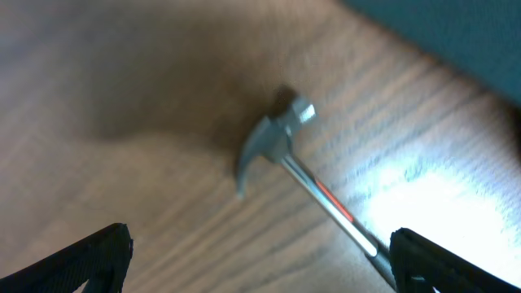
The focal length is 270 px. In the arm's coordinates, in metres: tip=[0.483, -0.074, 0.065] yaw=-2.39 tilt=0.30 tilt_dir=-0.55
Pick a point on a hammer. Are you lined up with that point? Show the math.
Hammer: at (269, 142)
Spot straight below the gripper: (270, 181)
Error right in the image ≈ -0.002 m
Error up in the image ≈ 0.026 m
Image right, in the arm's axes = (cos(yaw), sin(yaw)) = (cos(-2.39), sin(-2.39)) = (-0.731, -0.683)
Image up, in the arm's axes = (-sin(yaw), cos(yaw)) = (0.683, -0.731)
Move = error right × image right + error up × image up = -0.002 × (-0.731, -0.683) + 0.026 × (0.683, -0.731) = (0.019, -0.018) m
New position = tip + move = (0.483, -0.074) + (0.019, -0.018) = (0.502, -0.092) m
Length of the move = √(0.019² + (-0.018)²) = 0.026 m
Lined up (within 0.02 m)? 0.026 ≥ 0.02, so no
